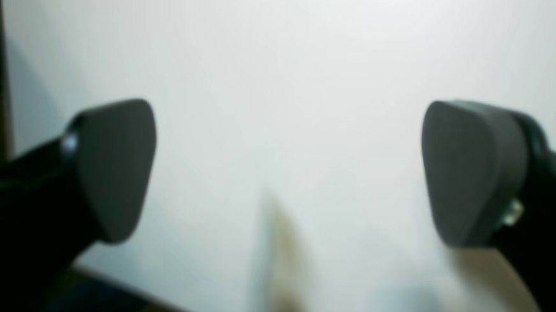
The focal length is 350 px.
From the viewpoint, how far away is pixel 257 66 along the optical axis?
0.694ft

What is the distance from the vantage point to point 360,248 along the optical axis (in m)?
0.201

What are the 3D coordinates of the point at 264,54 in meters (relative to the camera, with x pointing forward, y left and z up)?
(0.207, 0.008, 0.062)

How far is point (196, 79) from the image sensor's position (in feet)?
0.772

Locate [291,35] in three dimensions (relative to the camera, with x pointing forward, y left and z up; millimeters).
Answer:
(197, -8, 69)

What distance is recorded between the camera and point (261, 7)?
203mm

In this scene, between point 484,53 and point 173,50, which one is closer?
point 484,53

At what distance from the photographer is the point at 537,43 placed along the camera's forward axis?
145mm

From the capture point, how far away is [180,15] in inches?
9.13

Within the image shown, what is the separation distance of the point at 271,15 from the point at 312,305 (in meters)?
0.181

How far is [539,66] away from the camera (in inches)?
5.75

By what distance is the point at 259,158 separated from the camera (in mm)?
223

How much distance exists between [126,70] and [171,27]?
54 millimetres

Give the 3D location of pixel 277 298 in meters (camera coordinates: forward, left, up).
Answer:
(0.235, 0.000, -0.095)

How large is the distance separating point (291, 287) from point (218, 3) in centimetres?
18.8

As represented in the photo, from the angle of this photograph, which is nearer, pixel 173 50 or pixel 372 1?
pixel 372 1

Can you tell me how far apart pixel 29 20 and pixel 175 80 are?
179 mm

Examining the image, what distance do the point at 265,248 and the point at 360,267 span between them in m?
0.064

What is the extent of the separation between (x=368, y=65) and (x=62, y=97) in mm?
267

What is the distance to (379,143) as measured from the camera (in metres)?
0.185

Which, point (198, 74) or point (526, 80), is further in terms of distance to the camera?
point (198, 74)
